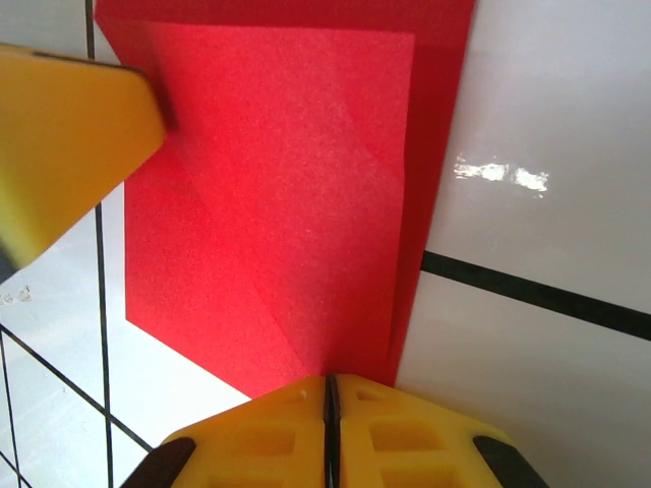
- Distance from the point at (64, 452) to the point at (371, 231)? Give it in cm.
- Straight line: 20.7 cm.
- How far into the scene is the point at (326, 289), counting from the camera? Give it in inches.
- Its depth is about 3.4 in.
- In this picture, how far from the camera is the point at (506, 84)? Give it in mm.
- Roughly 63 mm.
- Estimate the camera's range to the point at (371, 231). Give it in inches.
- About 3.1 in.
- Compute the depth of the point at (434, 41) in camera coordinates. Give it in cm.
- I'd estimate 6.5 cm.
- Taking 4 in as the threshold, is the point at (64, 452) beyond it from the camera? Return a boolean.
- true
